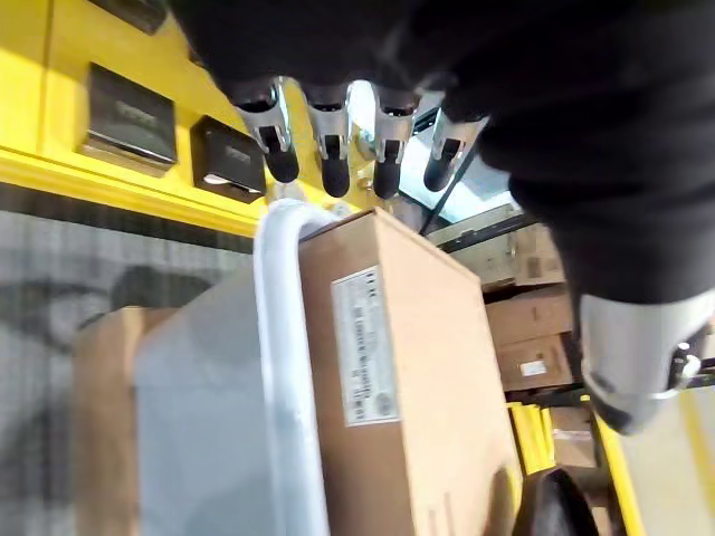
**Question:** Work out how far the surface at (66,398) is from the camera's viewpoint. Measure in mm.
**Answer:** Close to 476 mm.

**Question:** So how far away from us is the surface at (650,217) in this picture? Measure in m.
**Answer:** Roughly 0.060 m from the viewpoint.

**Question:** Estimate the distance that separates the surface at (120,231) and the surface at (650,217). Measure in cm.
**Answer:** I get 72.2 cm.

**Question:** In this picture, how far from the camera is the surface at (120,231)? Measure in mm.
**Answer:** 600 mm or so.

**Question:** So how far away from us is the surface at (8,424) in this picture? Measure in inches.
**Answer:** Estimated at 17.0 in.

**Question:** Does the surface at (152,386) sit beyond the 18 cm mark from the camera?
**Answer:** yes

